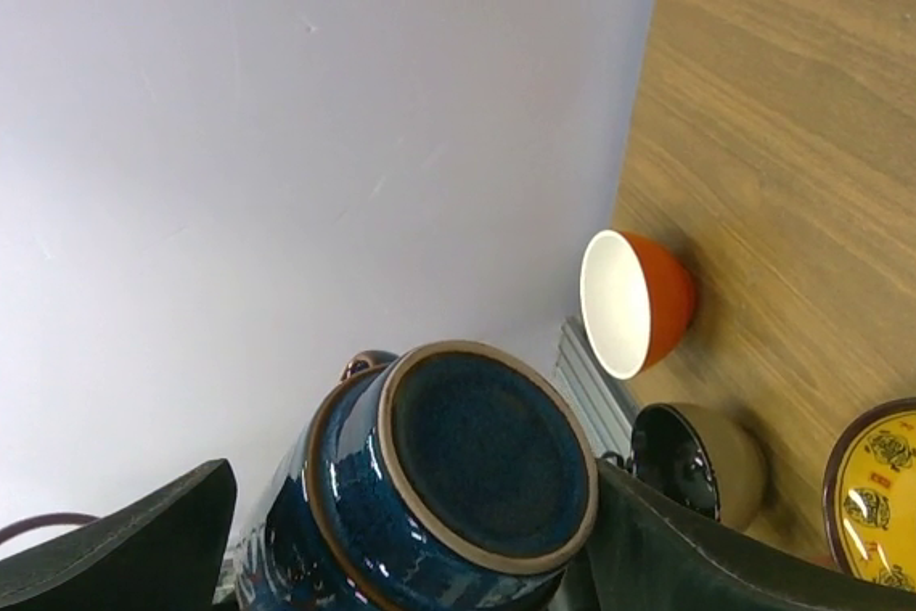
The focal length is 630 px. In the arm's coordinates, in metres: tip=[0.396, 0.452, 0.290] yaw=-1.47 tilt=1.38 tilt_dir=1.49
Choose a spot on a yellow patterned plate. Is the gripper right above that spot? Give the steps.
Yellow patterned plate: pixel (881, 497)
Where the gripper would land: (404, 472)
Gap right in the picture ≈ -0.067 m (measured parallel to the ground, though from here the point appears right of the landing spot)
Gap up in the picture ≈ -0.151 m
Picture right, in the arm's axes = (cos(yaw), sin(yaw)) = (cos(-1.47), sin(-1.47)) = (0.101, -0.995)
Picture up, in the arm's axes = (-sin(yaw), cos(yaw)) = (0.995, 0.101)
Move = gap right * picture right + gap up * picture up = -0.067 * (0.101, -0.995) + (-0.151) * (0.995, 0.101) = (-0.157, 0.051) m
Target = tip + move = (0.396, 0.452) + (-0.157, 0.051) = (0.239, 0.503) m
Distance to move = sqrt((-0.157)^2 + 0.051^2) = 0.165 m
Lined up (within 0.02 m)? 0.165 >= 0.02, so no
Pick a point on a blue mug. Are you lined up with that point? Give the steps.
Blue mug: pixel (420, 521)
Where the gripper would land: (404, 472)
Gap right in the picture ≈ 0.035 m
Gap up in the picture ≈ 0.024 m (measured parallel to the ground, though from here the point appears below the landing spot)
Picture right, in the arm's axes = (cos(yaw), sin(yaw)) = (cos(-1.47), sin(-1.47)) = (0.101, -0.995)
Picture up, in the arm's axes = (-sin(yaw), cos(yaw)) = (0.995, 0.101)
Move = gap right * picture right + gap up * picture up = 0.035 * (0.101, -0.995) + 0.024 * (0.995, 0.101) = (0.027, -0.032) m
Target = tip + move = (0.396, 0.452) + (0.027, -0.032) = (0.423, 0.420) m
Distance to move = sqrt(0.027^2 + (-0.032)^2) = 0.042 m
Lined up (within 0.02 m)? 0.042 >= 0.02, so no
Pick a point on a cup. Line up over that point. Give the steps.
Cup: pixel (653, 282)
Where the gripper would land: (404, 472)
Gap right in the picture ≈ -0.251 m (measured parallel to the ground, though from here the point appears right of the landing spot)
Gap up in the picture ≈ -0.117 m (measured parallel to the ground, though from here the point appears above the landing spot)
Picture right, in the arm's axes = (cos(yaw), sin(yaw)) = (cos(-1.47), sin(-1.47)) = (0.101, -0.995)
Picture up, in the arm's axes = (-sin(yaw), cos(yaw)) = (0.995, 0.101)
Move = gap right * picture right + gap up * picture up = -0.251 * (0.101, -0.995) + (-0.117) * (0.995, 0.101) = (-0.142, 0.238) m
Target = tip + move = (0.396, 0.452) + (-0.142, 0.238) = (0.254, 0.690) m
Distance to move = sqrt((-0.142)^2 + 0.238^2) = 0.277 m
Already lined up (within 0.02 m)? 0.277 >= 0.02, so no
